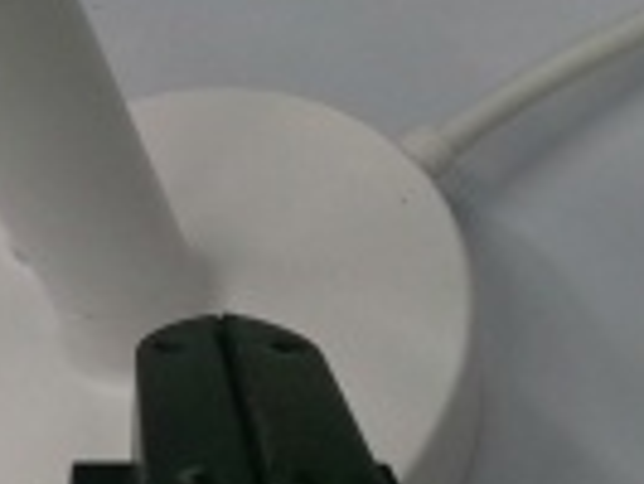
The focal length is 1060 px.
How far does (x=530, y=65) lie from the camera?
23.1cm

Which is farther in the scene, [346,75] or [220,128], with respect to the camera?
[346,75]

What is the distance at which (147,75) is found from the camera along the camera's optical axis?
251mm

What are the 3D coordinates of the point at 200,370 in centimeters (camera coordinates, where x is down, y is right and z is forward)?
(1.1, -1.1, 9.2)

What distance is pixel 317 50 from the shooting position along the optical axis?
245 millimetres

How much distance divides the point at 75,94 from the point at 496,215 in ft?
0.35

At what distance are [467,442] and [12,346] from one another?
74 millimetres

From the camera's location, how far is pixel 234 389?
9.0 cm

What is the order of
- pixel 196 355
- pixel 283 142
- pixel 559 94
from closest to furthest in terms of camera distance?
pixel 196 355
pixel 283 142
pixel 559 94

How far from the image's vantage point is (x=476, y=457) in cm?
17.9

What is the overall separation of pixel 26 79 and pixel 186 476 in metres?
0.06

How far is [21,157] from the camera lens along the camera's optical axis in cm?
12.3

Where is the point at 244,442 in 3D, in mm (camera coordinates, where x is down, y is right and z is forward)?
(16, -6, 81)

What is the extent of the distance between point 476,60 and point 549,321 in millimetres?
66

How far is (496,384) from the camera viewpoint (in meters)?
0.19

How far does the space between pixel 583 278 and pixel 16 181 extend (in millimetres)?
109

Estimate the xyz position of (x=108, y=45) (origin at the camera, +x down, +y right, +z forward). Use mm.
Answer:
(-49, -53, 261)

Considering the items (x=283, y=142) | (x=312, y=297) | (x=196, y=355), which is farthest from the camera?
(x=283, y=142)

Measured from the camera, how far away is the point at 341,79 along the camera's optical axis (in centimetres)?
23.9

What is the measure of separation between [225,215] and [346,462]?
0.10 metres

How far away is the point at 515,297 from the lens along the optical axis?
0.20 meters

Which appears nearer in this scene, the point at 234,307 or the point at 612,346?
the point at 234,307

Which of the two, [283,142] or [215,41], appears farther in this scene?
[215,41]
